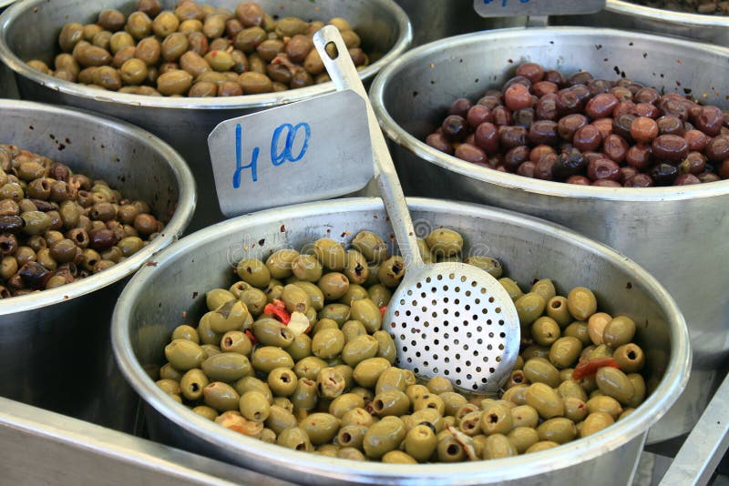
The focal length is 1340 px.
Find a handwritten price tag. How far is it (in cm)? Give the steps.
Position in the image: (292, 154)
Edge pixels: (213, 174), (368, 132)
Size in the image = sqrt((368 - 213)^2 + (174 - 132)^2) = 161 px
True size ≈ 9.0 cm
Distance from the camera = focal length * true size / size in the image = 1340 * 9.0 / 161 = 74.9 cm
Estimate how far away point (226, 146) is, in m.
0.73
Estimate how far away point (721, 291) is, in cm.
81.0
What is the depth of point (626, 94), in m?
0.93
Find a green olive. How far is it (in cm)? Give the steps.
Position in the image: (226, 367)
Edge pixels: (201, 367), (250, 366)
Size in the image = sqrt((250 - 201)^2 + (367 - 366)^2) = 49 px
True size ≈ 2.5 cm
Distance from the camera = focal length * true size / size in the image = 1340 * 2.5 / 49 = 68.4 cm
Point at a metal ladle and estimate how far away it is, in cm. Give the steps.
Position in the image: (434, 293)
Edge pixels: (319, 31), (486, 391)
Size in the image = sqrt((486 - 319)^2 + (391 - 31)^2) = 397 px
True size ≈ 21.6 cm
Distance from the camera = focal length * true size / size in the image = 1340 * 21.6 / 397 = 72.9 cm
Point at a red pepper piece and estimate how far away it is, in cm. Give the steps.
Position in the image: (592, 367)
Edge pixels: (572, 373), (614, 360)
Size in the image = sqrt((614 - 572)^2 + (373 - 360)^2) = 44 px
True size ≈ 2.3 cm
Distance from the camera = focal length * true size / size in the image = 1340 * 2.3 / 44 = 70.0 cm
